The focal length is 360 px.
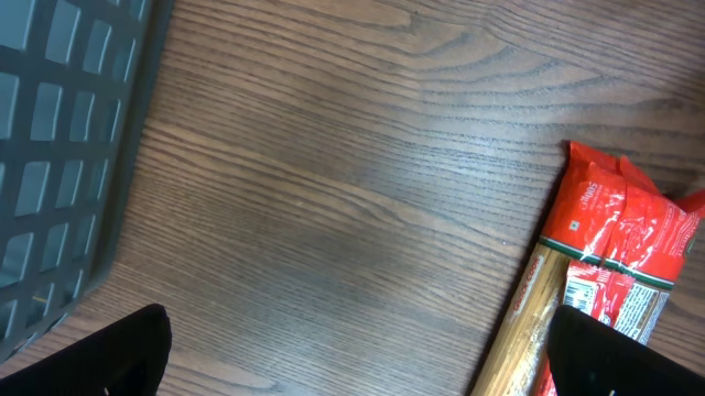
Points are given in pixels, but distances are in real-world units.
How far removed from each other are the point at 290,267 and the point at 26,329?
14.5 centimetres

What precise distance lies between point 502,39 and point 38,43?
0.814 feet

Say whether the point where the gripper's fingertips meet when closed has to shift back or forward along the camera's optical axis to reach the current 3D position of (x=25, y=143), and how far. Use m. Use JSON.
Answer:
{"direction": "forward", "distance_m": 0.055}

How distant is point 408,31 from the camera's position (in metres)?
0.239

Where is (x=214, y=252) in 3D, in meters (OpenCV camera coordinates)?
(-0.103, 0.039, 0.261)

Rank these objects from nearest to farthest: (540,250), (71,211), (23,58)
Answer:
(23,58) → (71,211) → (540,250)

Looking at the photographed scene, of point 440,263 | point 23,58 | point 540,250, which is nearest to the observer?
point 23,58

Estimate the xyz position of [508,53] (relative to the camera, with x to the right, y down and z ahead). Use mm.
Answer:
(102, -97, 237)

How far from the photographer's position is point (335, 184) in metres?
0.251

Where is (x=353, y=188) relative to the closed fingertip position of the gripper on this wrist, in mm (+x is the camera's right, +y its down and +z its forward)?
(0, -41, 155)

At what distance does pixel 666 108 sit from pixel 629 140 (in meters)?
0.031

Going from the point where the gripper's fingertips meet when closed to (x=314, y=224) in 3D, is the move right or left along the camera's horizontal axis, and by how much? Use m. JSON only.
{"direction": "left", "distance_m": 0.028}

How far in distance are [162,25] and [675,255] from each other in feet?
1.163

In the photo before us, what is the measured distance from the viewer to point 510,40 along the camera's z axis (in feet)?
0.774

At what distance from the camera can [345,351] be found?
10.33 inches

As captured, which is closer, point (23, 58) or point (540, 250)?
point (23, 58)

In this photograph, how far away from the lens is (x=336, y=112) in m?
0.246

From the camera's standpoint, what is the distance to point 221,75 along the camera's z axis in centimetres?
24.8

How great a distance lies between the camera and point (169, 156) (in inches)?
10.06

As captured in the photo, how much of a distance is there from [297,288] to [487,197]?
0.149 meters

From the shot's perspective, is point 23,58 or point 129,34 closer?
point 23,58

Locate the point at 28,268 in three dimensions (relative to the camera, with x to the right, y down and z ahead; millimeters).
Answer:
(-158, 34, 171)

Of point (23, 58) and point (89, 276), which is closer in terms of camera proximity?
point (23, 58)

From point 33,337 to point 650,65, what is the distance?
40.4 cm

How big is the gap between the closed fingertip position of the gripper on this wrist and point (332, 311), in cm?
17.2

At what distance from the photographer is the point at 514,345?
23.1 cm

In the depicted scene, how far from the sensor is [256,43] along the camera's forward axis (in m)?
0.245
